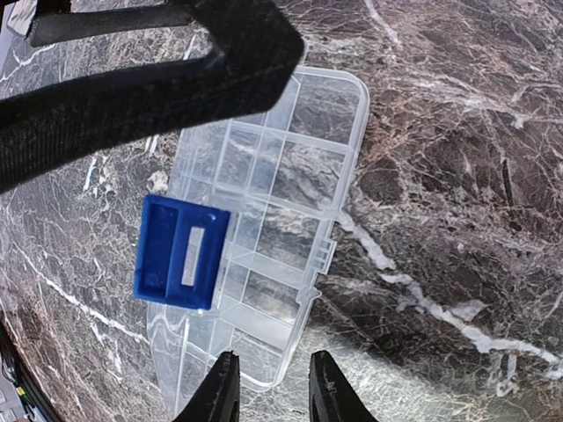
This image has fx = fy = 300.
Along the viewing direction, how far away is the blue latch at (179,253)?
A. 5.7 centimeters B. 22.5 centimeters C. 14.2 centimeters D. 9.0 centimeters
D.
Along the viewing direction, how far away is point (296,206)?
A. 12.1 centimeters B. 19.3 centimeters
A.
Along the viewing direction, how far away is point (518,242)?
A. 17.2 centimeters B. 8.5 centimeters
B.
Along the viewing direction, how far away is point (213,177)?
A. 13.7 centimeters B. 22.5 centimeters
A.
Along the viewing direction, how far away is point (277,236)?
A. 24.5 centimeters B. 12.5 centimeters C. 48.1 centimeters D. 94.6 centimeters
B.
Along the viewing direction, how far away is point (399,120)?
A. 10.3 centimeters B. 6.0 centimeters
A.
